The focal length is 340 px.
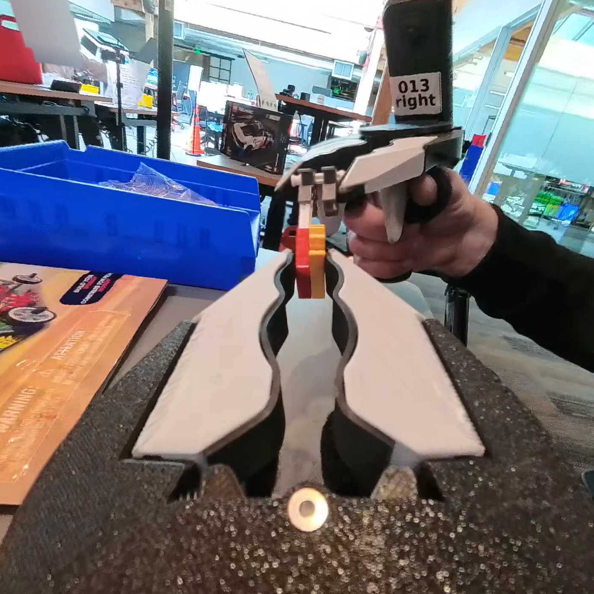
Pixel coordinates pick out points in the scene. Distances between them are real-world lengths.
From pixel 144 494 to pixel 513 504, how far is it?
0.060m

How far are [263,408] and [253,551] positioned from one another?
2.7cm

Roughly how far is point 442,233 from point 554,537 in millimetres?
259

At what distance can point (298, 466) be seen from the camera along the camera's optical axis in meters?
0.229

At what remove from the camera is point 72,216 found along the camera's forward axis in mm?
358

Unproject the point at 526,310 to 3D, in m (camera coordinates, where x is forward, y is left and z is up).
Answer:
(0.334, -0.232, -0.013)

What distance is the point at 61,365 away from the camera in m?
0.247

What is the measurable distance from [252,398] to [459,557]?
0.145 ft

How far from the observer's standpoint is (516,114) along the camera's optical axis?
3689mm

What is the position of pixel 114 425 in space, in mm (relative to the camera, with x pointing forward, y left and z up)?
(70, 36, -25)

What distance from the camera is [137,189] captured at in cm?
47.6

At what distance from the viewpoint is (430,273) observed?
361mm

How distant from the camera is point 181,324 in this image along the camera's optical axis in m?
0.096

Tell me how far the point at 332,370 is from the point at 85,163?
473mm

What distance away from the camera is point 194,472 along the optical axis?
6.3 cm

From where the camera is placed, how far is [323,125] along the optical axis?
246.6 centimetres

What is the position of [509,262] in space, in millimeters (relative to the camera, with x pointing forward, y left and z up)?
(311, -201, 33)
